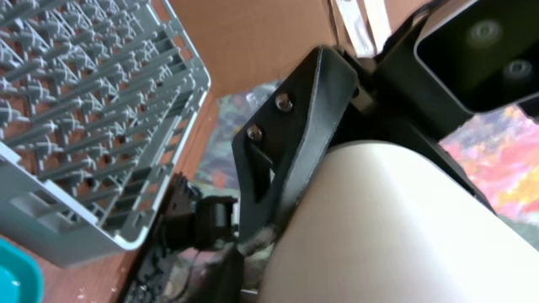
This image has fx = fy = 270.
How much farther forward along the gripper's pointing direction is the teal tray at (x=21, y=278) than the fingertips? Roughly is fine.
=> 0.13 m.
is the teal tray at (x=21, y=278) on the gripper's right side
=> No.
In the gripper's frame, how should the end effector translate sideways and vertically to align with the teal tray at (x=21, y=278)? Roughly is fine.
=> Left by 0.27 m and down by 0.18 m.
